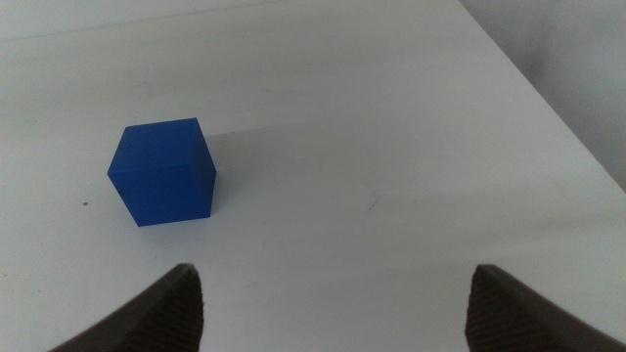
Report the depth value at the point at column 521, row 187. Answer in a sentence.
The point at column 521, row 187 has a depth from the camera of 304 mm.
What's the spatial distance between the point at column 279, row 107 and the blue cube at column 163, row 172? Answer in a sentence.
The real-world distance between the point at column 279, row 107 and the blue cube at column 163, row 172 is approximately 156 mm.
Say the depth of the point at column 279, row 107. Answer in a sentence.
The distance from the camera to the point at column 279, row 107 comes out to 407 mm.
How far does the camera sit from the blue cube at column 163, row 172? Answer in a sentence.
Seen from the camera, the blue cube at column 163, row 172 lies at a depth of 277 mm.
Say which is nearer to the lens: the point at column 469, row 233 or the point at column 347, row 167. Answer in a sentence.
Between the point at column 469, row 233 and the point at column 347, row 167, the one closer to the camera is the point at column 469, row 233.
